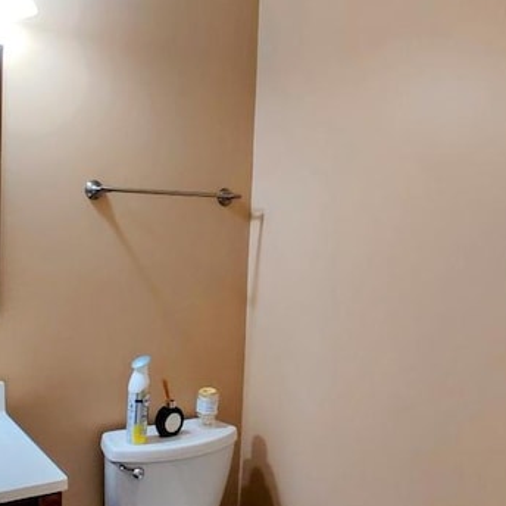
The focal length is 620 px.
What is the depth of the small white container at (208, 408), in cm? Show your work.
Opposite edges: (208, 386), (206, 424)
Real span ≈ 11.8 cm
Span in pixels = √((208 − 206)² + (424 − 386)²) = 38 px
Distance = focal length × real span / span in pixels = 620 × 11.8 / 38 = 192.5 cm
